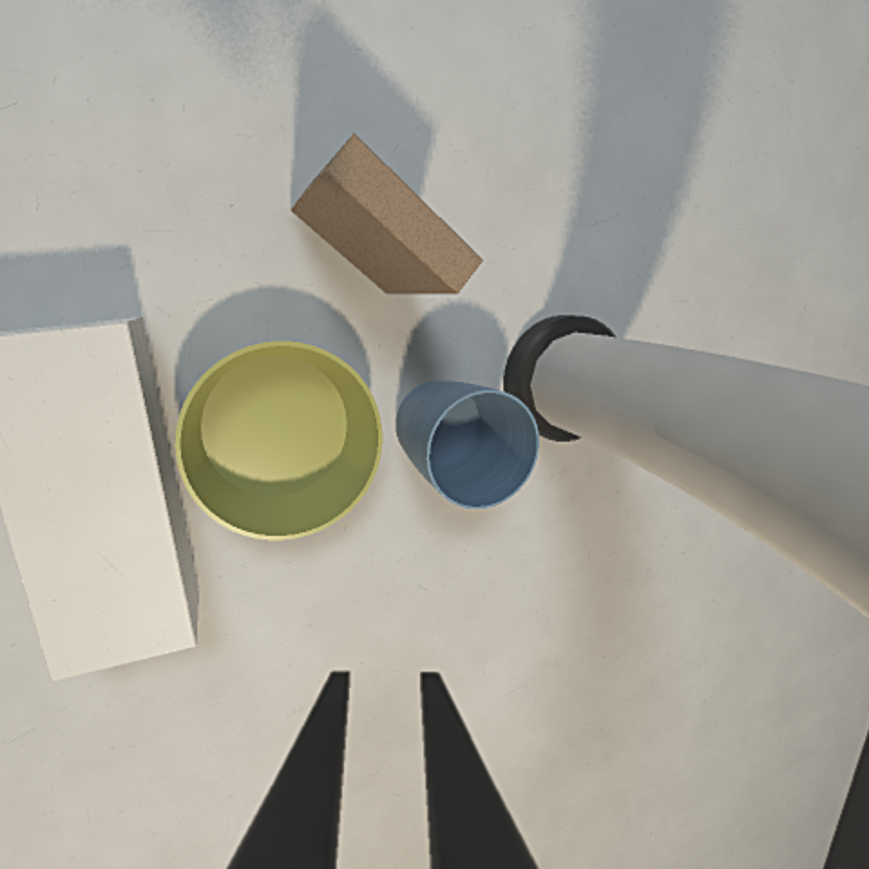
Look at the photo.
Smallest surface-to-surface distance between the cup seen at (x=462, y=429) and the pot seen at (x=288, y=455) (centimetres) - 1.8 centimetres
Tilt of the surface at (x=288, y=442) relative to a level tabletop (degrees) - 0°
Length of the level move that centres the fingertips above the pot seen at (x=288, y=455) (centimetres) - 0.6 centimetres
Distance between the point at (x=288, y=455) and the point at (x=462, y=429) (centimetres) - 12.1 centimetres
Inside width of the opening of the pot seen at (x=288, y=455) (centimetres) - 11.2 centimetres
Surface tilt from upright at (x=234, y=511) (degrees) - 12°
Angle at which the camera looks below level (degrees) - 65°
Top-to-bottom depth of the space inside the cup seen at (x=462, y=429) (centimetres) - 6.9 centimetres
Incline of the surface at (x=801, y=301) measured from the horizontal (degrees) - 0°
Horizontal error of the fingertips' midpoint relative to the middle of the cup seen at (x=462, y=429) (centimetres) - 11.4 centimetres
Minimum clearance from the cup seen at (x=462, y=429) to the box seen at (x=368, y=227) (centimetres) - 5.9 centimetres
